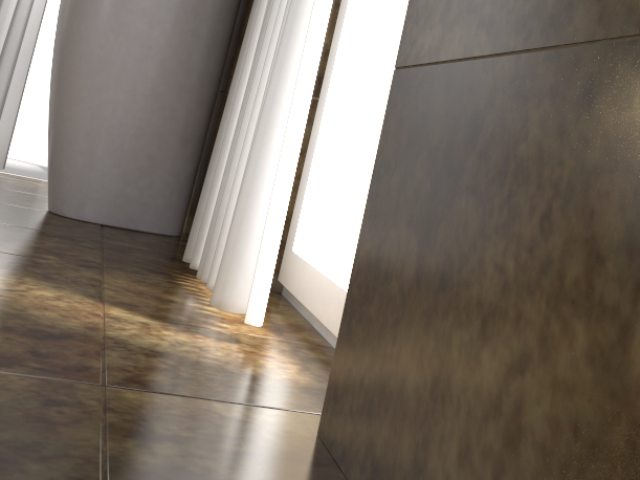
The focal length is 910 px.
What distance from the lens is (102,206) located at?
7.13 feet

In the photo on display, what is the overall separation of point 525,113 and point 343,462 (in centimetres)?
38

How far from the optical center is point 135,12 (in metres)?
2.04

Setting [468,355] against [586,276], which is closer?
[586,276]

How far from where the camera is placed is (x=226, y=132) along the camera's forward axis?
1.59 m

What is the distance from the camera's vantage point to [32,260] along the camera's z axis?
61.3 inches

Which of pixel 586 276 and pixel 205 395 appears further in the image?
pixel 205 395

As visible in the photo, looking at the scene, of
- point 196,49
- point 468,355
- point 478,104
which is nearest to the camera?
point 468,355

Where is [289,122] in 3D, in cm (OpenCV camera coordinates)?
(-4, -15, 124)

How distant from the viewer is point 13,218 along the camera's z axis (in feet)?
6.53

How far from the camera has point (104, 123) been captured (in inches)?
82.7

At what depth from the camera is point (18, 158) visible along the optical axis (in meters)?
4.08

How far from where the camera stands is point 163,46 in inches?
81.4

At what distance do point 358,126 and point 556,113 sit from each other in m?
1.19

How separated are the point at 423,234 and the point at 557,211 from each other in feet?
0.72

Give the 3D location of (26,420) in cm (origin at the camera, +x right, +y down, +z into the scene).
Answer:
(-24, 14, 83)

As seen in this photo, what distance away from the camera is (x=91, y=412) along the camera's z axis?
2.90 ft

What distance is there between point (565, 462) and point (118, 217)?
178 cm

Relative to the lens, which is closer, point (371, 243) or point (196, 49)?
point (371, 243)

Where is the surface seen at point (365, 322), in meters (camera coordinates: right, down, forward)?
(0.04, 0.07, 0.87)

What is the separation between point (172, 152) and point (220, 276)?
3.07ft

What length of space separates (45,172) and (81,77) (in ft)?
5.48

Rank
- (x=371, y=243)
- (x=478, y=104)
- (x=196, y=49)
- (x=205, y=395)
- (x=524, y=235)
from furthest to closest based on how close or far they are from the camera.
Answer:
(x=196, y=49)
(x=205, y=395)
(x=371, y=243)
(x=478, y=104)
(x=524, y=235)
